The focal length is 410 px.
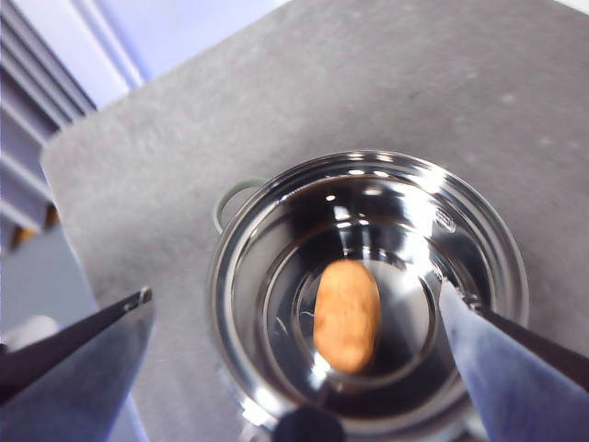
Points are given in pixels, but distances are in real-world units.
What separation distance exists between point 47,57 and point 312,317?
3.815ft

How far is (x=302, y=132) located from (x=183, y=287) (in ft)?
0.875

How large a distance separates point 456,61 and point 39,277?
57.96 inches

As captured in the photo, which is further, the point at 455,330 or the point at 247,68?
the point at 247,68

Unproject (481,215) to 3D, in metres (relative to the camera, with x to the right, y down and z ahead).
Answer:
(0.140, -0.004, 0.324)

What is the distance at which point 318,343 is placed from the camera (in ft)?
1.112

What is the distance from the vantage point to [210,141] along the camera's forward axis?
24.04 inches

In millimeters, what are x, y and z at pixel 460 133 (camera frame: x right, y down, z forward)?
(204, -110, 536)

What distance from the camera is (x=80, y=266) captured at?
56.1 cm

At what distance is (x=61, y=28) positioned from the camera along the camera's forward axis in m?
1.106

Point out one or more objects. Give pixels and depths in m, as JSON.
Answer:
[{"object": "potato", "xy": [347, 316], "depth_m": 0.332}]

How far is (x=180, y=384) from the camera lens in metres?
0.433

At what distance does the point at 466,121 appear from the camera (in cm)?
54.5

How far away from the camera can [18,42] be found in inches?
43.36

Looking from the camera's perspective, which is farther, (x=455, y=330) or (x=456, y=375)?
(x=456, y=375)

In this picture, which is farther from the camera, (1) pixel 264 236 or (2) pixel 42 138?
(2) pixel 42 138

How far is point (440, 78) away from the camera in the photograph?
59.3 centimetres

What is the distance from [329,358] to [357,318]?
0.040 m
